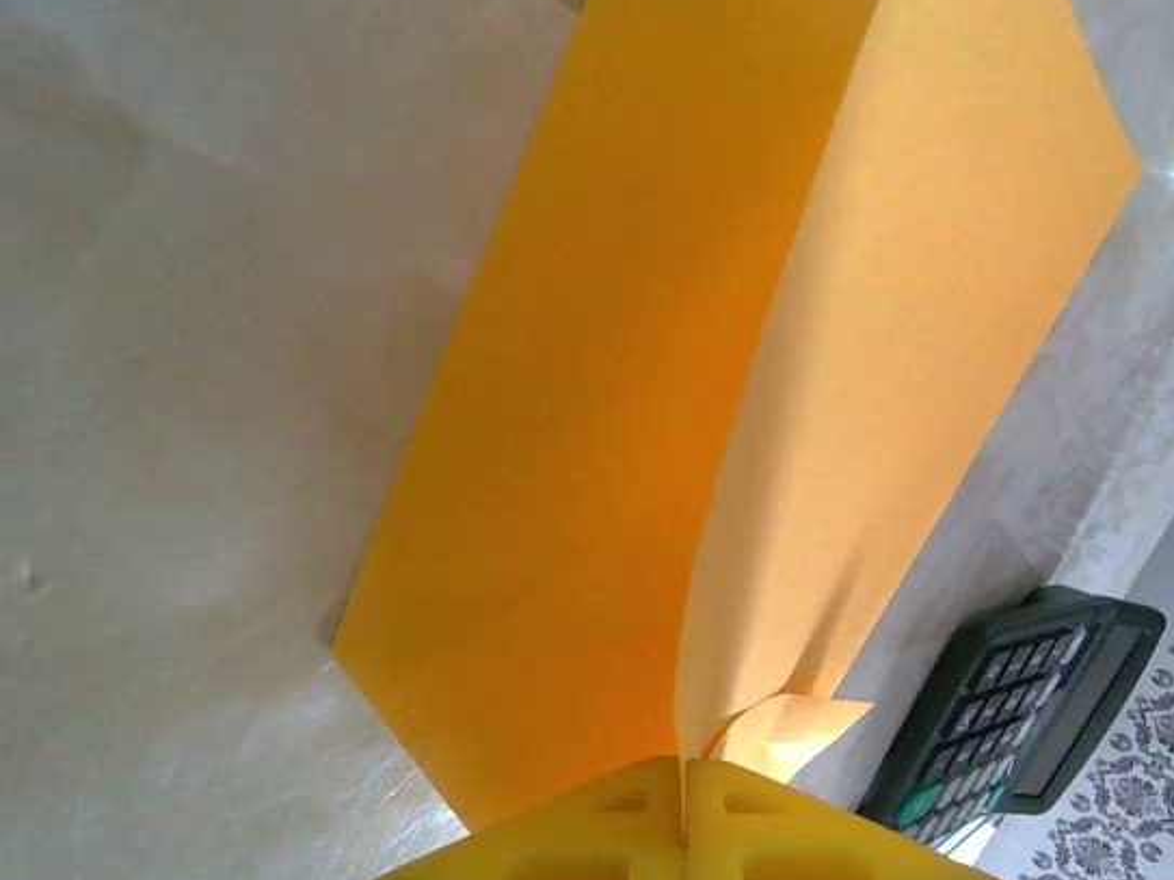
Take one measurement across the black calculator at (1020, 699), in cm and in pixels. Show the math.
Real size ≈ 11.8 cm
Endpoints: (946, 836), (1079, 593)
Size in the image = √((1079 − 946)² + (836 − 593)²) = 277 px
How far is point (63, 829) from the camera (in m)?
0.085
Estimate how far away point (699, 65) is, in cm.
8.2
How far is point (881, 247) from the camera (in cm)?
10.1
